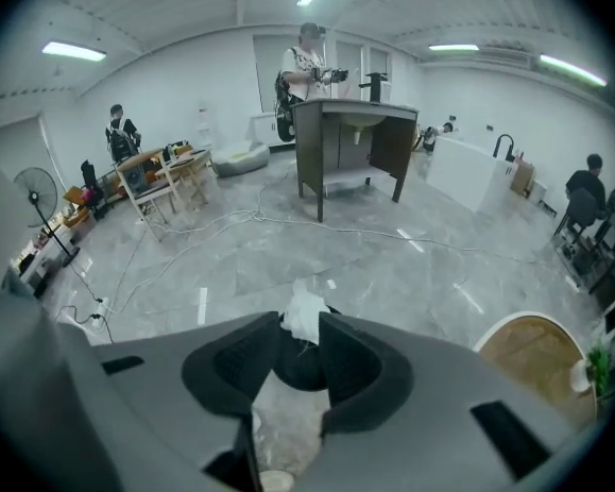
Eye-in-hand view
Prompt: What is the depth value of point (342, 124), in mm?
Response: About 1091 mm.

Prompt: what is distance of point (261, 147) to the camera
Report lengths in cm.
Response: About 224.3 cm.

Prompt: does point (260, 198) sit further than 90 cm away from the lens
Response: Yes.

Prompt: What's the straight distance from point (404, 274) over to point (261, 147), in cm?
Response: About 259.5 cm.

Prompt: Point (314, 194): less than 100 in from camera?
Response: Yes.

